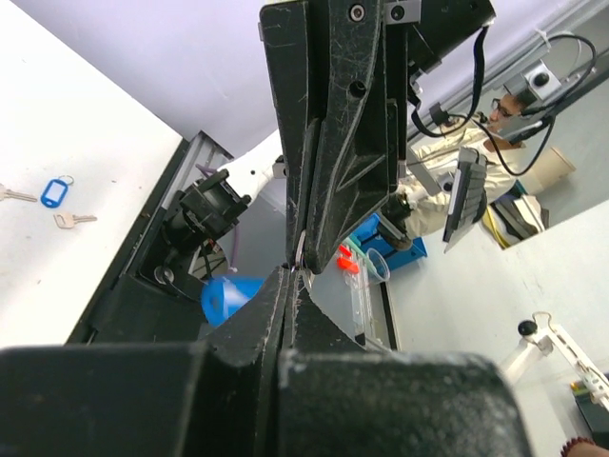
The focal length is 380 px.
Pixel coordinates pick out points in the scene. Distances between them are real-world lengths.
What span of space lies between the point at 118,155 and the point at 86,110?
0.09 metres

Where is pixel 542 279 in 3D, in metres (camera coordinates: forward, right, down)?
(2.157, 1.400, 0.271)

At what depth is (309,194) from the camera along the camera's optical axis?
0.16 metres

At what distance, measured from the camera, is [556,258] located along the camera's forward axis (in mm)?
2171

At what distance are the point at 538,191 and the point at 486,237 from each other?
22.06 inches

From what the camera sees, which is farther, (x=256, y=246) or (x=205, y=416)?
(x=256, y=246)

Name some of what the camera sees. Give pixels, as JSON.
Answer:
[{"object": "white window", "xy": [57, 192]}, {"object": "keyring", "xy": [300, 249]}]

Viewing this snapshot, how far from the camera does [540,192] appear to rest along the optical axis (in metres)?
2.71

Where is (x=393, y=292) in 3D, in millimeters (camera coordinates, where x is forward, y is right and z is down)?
(2860, 695, 458)

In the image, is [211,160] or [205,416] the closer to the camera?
[205,416]

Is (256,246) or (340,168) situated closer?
(340,168)

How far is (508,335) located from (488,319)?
0.15 m

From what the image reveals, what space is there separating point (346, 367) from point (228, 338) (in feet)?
0.17

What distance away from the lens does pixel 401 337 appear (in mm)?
2615

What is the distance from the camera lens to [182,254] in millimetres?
576

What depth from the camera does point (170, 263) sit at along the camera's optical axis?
0.55 meters

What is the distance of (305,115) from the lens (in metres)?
0.17

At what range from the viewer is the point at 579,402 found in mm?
1774
